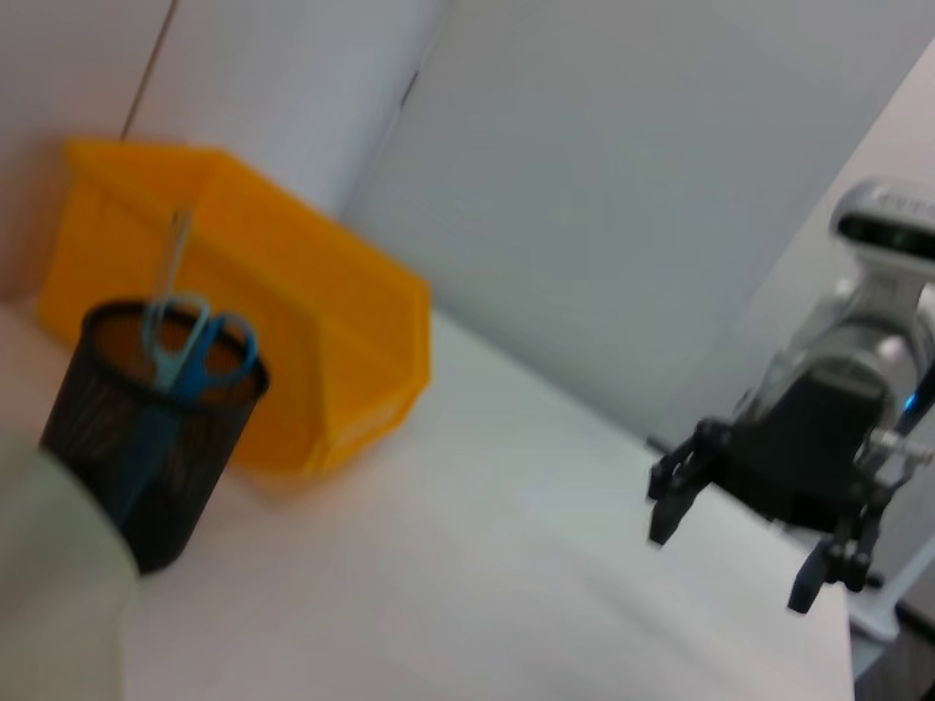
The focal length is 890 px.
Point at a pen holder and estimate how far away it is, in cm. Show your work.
Pixel: (111, 427)
Endpoints: (59, 392), (218, 476)
Apparent size = √((218 − 59)² + (476 − 392)²) = 180 px
Real size ≈ 7.6 cm
Depth = focal length × real size / apparent size = 890 × 7.6 / 180 = 37.6 cm
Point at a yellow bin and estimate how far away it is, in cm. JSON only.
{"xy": [336, 313], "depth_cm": 60.1}
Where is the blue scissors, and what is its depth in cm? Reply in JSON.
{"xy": [183, 376], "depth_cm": 41.5}
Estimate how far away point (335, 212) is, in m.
0.923
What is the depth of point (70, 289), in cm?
52.7
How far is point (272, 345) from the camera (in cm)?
47.6
